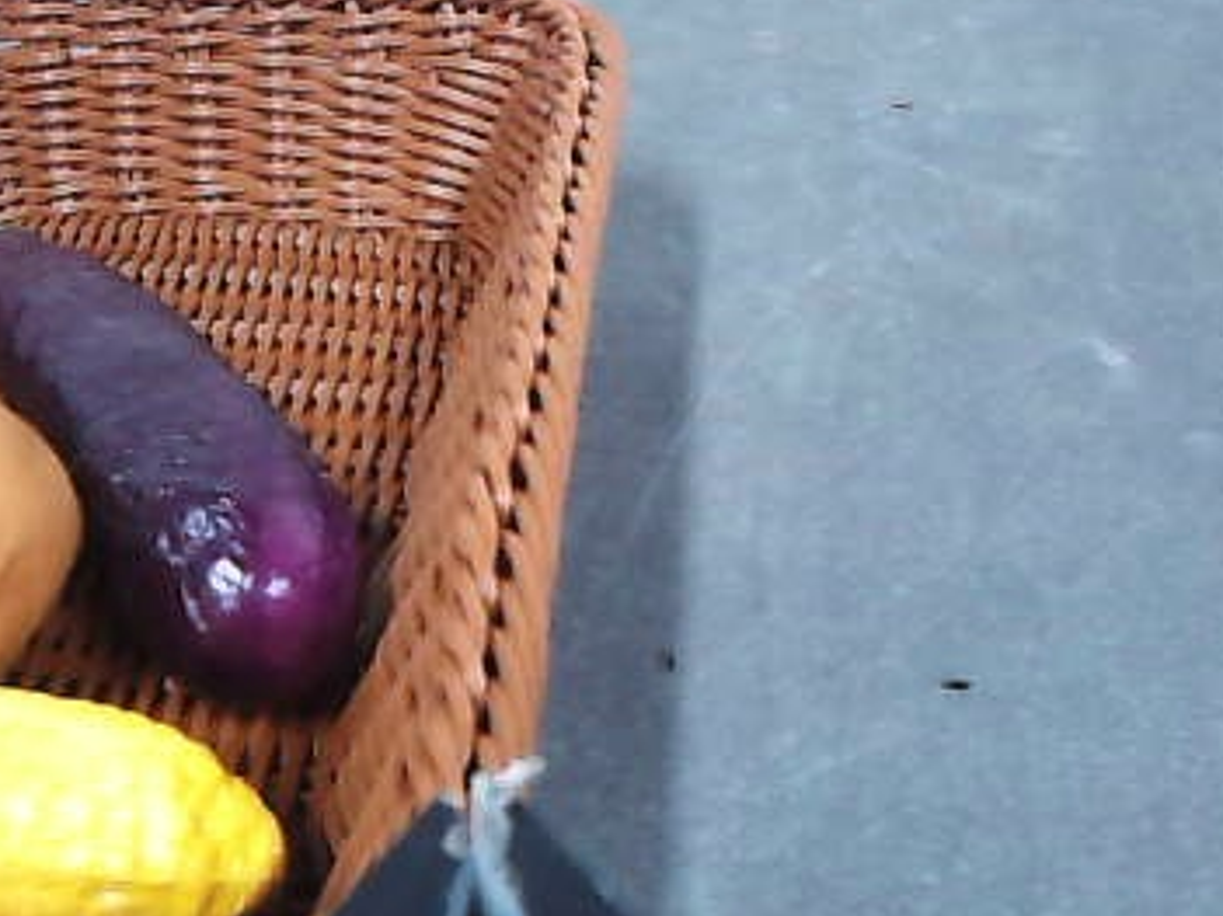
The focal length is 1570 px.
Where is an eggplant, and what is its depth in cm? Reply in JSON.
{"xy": [224, 534], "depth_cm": 24.5}
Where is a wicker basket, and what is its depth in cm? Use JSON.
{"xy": [353, 168], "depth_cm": 38.3}
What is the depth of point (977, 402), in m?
0.353
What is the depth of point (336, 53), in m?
0.372
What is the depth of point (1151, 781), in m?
0.272
